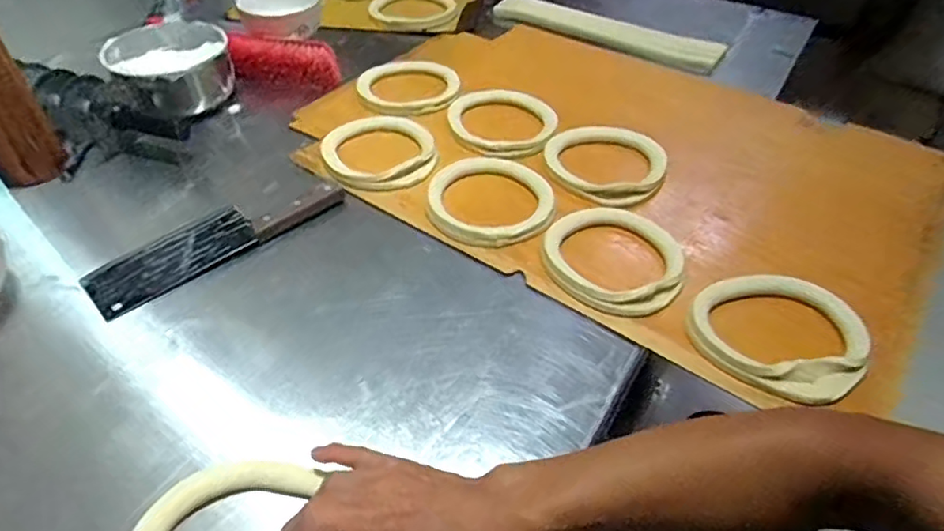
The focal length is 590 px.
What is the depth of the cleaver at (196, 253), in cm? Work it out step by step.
Edge pixels: (92, 301), (328, 182)
True size ≈ 29.9 cm
Apparent size = sqrt((328 - 92)^2 + (301 - 182)^2) = 264 px
Depth = focal length * true size / apparent size = 590 * 29.9 / 264 = 66.8 cm
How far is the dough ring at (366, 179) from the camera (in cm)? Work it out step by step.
Edge pixels: (323, 162), (435, 143)
True size ≈ 15.0 cm
Apparent size = sqrt((435 - 323)^2 + (162 - 143)^2) = 114 px
Depth = focal length * true size / apparent size = 590 * 15.0 / 114 = 77.6 cm
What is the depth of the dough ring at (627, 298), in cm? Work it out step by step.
Edge pixels: (543, 262), (684, 262)
True size ≈ 15.1 cm
Apparent size = 684 - 543 = 141 px
Depth = focal length * true size / apparent size = 590 * 15.1 / 141 = 63.2 cm
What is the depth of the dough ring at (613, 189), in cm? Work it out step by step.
Edge pixels: (544, 164), (667, 164)
True size ≈ 15.7 cm
Apparent size = 667 - 544 = 123 px
Depth = focal length * true size / apparent size = 590 * 15.7 / 123 = 75.3 cm
